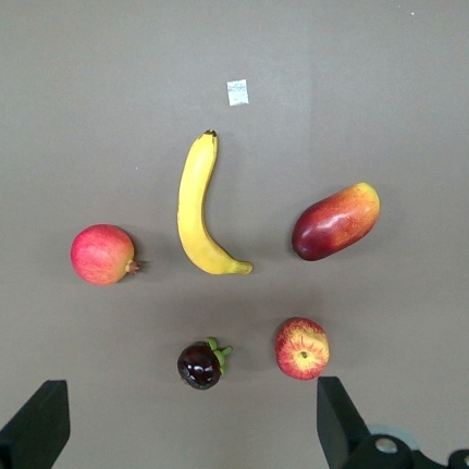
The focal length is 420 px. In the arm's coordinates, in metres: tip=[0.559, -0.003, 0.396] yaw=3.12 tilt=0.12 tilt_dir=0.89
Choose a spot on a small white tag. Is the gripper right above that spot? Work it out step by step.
Small white tag: pixel (236, 87)
Going straight down, the gripper lands at: (237, 220)
Offset right in the picture ≈ 0.001 m
Offset up in the picture ≈ 0.169 m
Picture right, in the arm's axes = (cos(yaw), sin(yaw)) = (cos(3.12), sin(3.12)) = (-1.000, 0.022)
Picture up, in the arm's axes = (-sin(yaw), cos(yaw)) = (-0.022, -1.000)
Move = offset right × picture right + offset up × picture up = 0.001 × (-1.000, 0.022) + 0.169 × (-0.022, -1.000) = (-0.005, -0.169) m
Goal = tip + move = (0.559, -0.003) + (-0.005, -0.169) = (0.554, -0.172) m
Distance to move = √((-0.005)² + (-0.169)²) = 0.169 m
Lined up (within 0.02 m)? 0.169 ≥ 0.02, so no
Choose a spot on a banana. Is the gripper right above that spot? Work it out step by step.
Banana: pixel (208, 256)
Going straight down, the gripper lands at: (237, 220)
Offset right in the picture ≈ -0.036 m
Offset up in the picture ≈ -0.042 m
Picture right, in the arm's axes = (cos(yaw), sin(yaw)) = (cos(3.12), sin(3.12)) = (-1.000, 0.022)
Picture up, in the arm's axes = (-sin(yaw), cos(yaw)) = (-0.022, -1.000)
Move = offset right × picture right + offset up × picture up = -0.036 × (-1.000, 0.022) + (-0.042) × (-0.022, -1.000) = (0.037, 0.041) m
Goal = tip + move = (0.559, -0.003) + (0.037, 0.041) = (0.596, 0.038) m
Distance to move = √(0.037² + 0.041²) = 0.055 m
Lined up (within 0.02 m)? 0.055 ≥ 0.02, so no
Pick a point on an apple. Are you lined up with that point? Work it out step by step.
Apple: pixel (301, 348)
Going straight down, the gripper lands at: (237, 220)
Offset right in the picture ≈ 0.081 m
Offset up in the picture ≈ -0.151 m
Picture right, in the arm's axes = (cos(yaw), sin(yaw)) = (cos(3.12), sin(3.12)) = (-1.000, 0.022)
Picture up, in the arm's axes = (-sin(yaw), cos(yaw)) = (-0.022, -1.000)
Move = offset right × picture right + offset up × picture up = 0.081 × (-1.000, 0.022) + (-0.151) × (-0.022, -1.000) = (-0.078, 0.153) m
Goal = tip + move = (0.559, -0.003) + (-0.078, 0.153) = (0.481, 0.150) m
Distance to move = √((-0.078)² + 0.153²) = 0.172 m
Lined up (within 0.02 m)? 0.172 ≥ 0.02, so no
